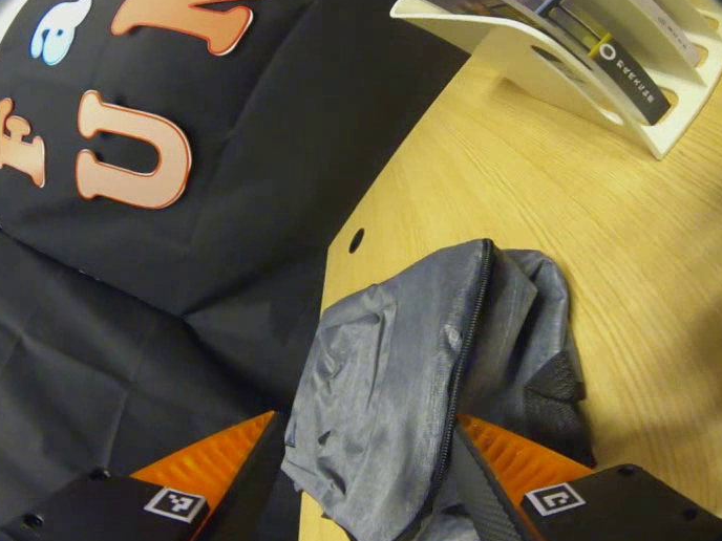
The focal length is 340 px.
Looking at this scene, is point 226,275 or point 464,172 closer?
point 464,172

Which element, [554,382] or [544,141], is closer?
[554,382]

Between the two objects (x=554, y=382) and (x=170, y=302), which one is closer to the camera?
(x=554, y=382)

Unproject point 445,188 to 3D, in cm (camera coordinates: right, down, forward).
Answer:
(11.6, -12.8, 43.7)

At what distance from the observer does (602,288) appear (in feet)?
0.587

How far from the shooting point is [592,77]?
0.420 ft

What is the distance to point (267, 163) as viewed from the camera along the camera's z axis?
67.9cm

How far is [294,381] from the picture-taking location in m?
0.960

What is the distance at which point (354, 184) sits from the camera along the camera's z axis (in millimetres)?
734

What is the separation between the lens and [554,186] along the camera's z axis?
25.7cm

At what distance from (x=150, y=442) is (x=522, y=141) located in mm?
1108

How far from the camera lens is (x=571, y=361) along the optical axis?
6.14 inches

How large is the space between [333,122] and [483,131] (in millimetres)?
340

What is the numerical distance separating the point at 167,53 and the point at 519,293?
0.736 m

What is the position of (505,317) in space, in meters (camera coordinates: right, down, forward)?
(0.078, 0.028, 0.169)

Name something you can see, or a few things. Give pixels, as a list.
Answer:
- crumpled grey schoolbag (419,387)
- white bookshelf (633,20)
- wooden table (681,240)

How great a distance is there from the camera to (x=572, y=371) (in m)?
0.149

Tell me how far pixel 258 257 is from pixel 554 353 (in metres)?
0.814
